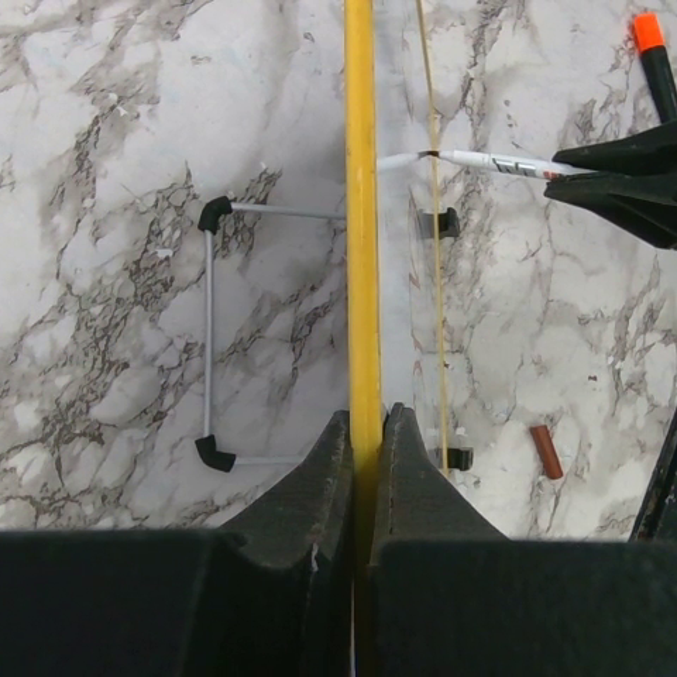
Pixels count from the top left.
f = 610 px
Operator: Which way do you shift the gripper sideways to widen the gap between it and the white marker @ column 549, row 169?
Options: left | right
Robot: left
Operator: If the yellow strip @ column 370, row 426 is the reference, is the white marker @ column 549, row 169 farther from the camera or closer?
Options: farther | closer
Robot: farther
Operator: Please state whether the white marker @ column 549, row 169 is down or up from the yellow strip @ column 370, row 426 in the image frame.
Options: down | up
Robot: up
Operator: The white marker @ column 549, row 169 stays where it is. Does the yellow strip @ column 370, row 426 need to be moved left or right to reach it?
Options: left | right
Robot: right
